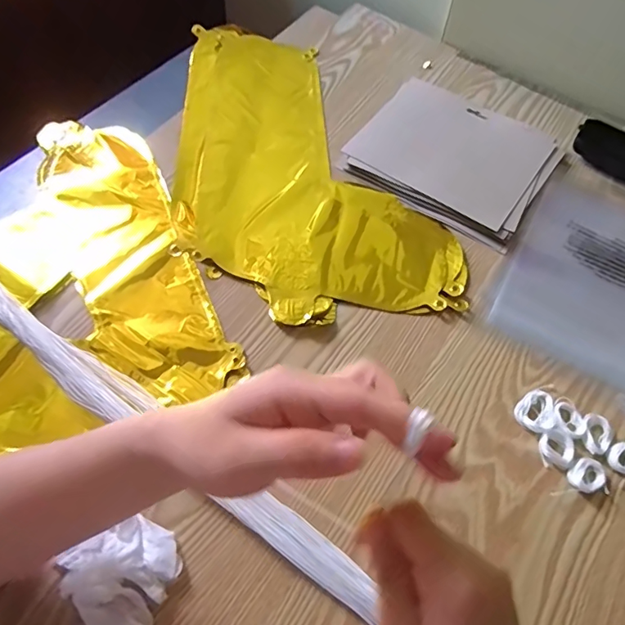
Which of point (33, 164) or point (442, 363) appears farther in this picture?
point (33, 164)

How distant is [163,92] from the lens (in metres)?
0.663

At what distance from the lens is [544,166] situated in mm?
566

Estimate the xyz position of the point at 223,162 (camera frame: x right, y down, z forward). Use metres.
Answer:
(-0.099, -0.167, 0.549)

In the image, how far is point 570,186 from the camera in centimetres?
56.4

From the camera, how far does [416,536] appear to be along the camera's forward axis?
216mm

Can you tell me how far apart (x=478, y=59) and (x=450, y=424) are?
0.529 metres

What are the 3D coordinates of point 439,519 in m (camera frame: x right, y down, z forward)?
(0.096, 0.156, 0.373)

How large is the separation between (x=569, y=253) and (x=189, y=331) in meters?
0.391

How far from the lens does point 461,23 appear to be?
66.3cm

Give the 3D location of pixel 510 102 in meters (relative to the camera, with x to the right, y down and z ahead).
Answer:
(0.257, -0.273, 0.643)

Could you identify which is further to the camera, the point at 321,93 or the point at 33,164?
the point at 321,93

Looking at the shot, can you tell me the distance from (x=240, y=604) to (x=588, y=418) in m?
0.310

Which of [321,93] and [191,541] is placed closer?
[191,541]

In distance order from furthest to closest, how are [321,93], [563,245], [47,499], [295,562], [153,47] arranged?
1. [153,47]
2. [321,93]
3. [563,245]
4. [295,562]
5. [47,499]

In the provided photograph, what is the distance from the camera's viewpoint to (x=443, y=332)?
0.456 m

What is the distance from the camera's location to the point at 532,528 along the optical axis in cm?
37.4

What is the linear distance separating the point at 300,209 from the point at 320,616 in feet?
1.211

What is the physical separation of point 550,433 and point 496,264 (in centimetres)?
17.6

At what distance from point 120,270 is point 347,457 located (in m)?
0.351

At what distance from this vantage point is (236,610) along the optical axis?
1.106 ft

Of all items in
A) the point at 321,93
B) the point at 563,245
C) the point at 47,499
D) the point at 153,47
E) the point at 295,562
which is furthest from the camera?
the point at 153,47

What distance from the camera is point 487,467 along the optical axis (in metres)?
0.395
